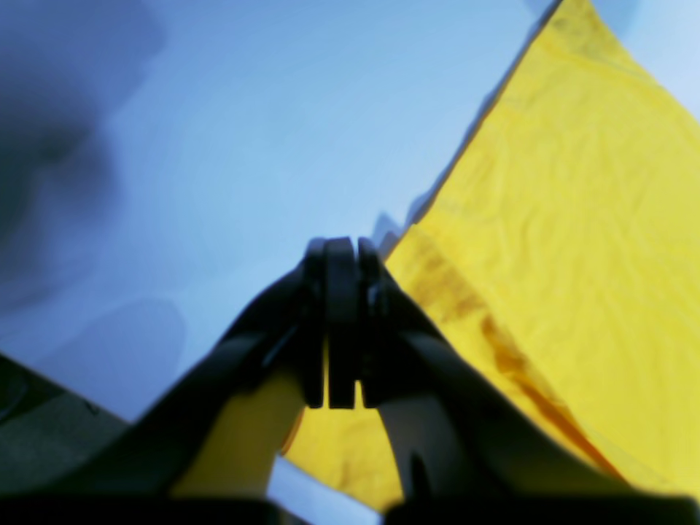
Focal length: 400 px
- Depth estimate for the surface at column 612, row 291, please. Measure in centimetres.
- 29.4 centimetres.
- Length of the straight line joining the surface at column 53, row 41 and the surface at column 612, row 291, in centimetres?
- 40.0 centimetres.
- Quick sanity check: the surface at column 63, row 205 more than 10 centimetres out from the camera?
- Yes.
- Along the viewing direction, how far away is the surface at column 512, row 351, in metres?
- 0.251 metres.
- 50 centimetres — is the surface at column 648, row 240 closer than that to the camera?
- Yes.
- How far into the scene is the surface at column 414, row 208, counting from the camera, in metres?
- 0.259 metres.
